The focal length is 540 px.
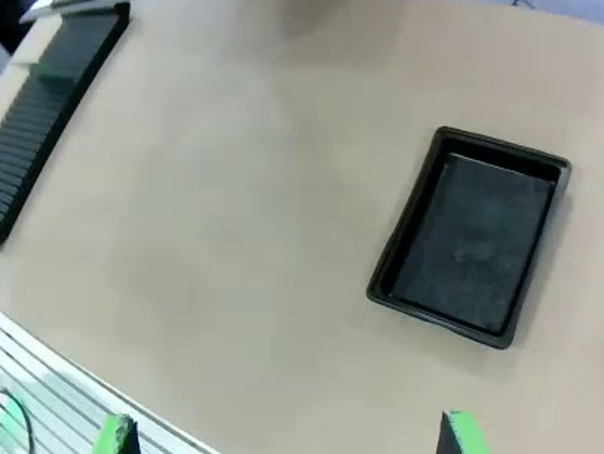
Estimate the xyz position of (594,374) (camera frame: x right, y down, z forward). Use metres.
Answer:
(0.257, 0.123, 0.406)

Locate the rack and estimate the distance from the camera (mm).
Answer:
(33, 123), 812 mm

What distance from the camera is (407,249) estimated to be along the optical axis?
1.642 feet

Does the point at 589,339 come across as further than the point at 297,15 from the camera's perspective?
No

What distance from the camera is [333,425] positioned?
0.47m

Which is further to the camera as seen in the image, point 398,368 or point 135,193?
point 135,193

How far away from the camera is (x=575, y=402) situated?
40.3 cm

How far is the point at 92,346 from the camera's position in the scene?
0.61 metres

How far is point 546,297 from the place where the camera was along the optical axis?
0.45m

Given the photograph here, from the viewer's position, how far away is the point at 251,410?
0.51 m

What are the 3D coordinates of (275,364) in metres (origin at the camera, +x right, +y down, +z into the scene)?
(-0.026, 0.136, 0.520)

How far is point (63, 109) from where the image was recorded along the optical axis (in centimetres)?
79.4

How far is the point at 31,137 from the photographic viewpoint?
0.80 metres

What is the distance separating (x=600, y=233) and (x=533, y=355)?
13.3cm

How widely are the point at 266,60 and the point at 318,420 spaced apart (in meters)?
0.46

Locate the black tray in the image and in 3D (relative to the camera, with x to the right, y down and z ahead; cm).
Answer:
[471,235], at (15.9, 0.6, 48.6)

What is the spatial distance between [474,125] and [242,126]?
281 mm

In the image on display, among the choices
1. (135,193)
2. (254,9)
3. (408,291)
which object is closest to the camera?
(408,291)

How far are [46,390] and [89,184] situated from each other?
36.9 cm
